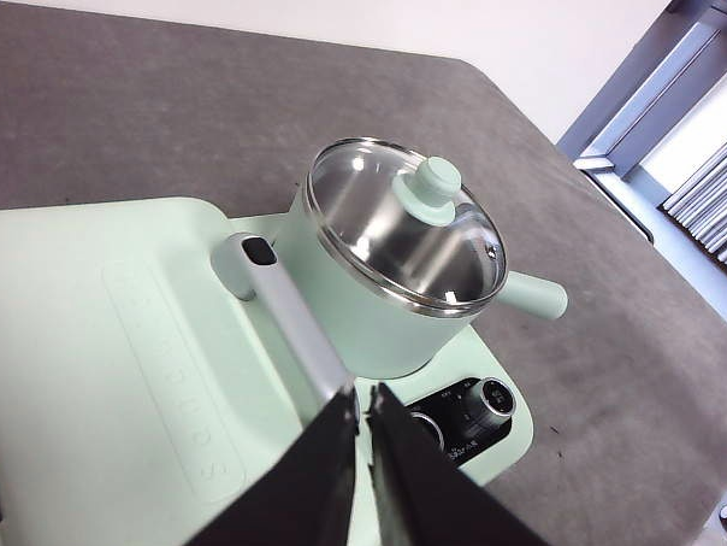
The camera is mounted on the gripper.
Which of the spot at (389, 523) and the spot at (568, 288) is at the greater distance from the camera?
The spot at (568, 288)
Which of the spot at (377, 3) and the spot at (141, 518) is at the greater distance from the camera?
The spot at (377, 3)
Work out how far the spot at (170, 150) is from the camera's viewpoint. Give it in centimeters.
53 centimeters
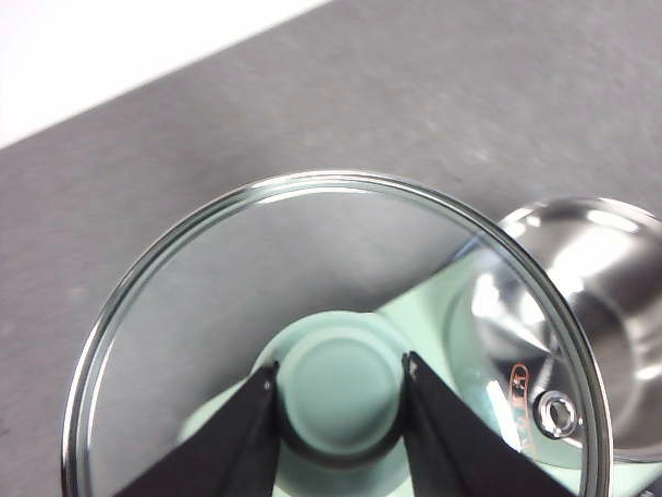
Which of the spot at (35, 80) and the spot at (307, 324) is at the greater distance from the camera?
The spot at (35, 80)
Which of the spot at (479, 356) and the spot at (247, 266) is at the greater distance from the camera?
The spot at (247, 266)
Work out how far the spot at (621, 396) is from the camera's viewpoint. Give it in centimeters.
34 centimeters
